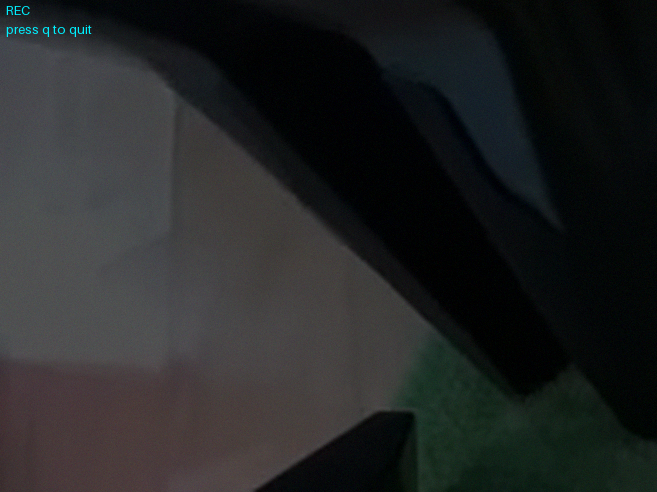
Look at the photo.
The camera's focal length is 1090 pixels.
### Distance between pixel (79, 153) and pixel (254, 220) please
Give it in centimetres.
6.0 centimeters.

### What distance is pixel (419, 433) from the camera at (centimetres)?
11.3 centimeters.

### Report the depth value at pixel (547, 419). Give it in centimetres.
10.3 centimeters.

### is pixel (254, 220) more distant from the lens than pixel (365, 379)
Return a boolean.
True

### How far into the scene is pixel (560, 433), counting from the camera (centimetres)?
10.1 centimeters.

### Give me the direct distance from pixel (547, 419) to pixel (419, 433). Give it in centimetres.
1.5 centimeters.

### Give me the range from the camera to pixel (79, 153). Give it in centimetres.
21.6 centimeters.

